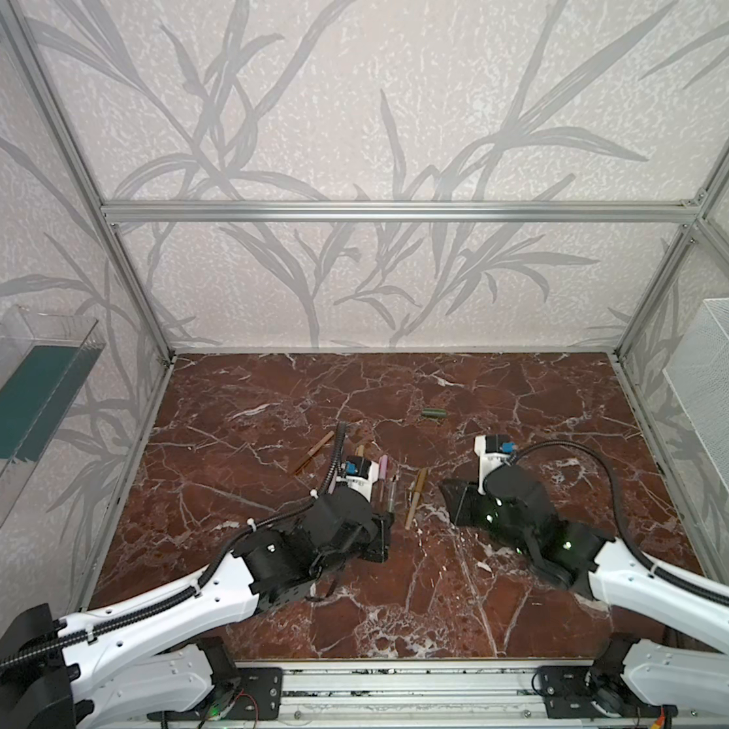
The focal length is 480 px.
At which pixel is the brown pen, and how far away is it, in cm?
(327, 437), 107.1 cm
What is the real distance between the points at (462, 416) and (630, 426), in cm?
37.9
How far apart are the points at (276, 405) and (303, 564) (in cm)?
59.4
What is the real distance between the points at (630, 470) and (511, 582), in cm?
37.6
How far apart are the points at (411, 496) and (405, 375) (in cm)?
33.5
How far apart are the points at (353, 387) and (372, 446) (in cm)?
17.7
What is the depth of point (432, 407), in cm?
113.0
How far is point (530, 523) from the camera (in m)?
0.610
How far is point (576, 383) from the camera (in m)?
1.177
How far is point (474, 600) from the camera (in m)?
0.849
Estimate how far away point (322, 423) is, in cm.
109.8
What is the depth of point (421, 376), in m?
1.191
